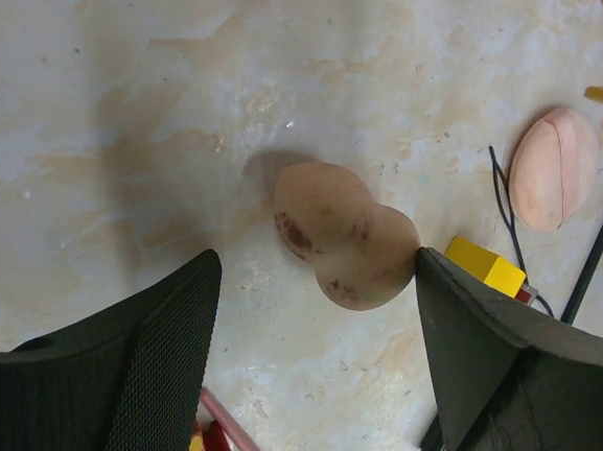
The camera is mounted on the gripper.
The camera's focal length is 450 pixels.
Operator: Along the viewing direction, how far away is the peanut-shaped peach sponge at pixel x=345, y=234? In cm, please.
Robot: 13.7 centimetres.
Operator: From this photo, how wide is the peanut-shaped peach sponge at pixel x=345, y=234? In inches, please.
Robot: 1.2 inches.
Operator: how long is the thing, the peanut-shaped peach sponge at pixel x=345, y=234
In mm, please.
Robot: 53 millimetres.
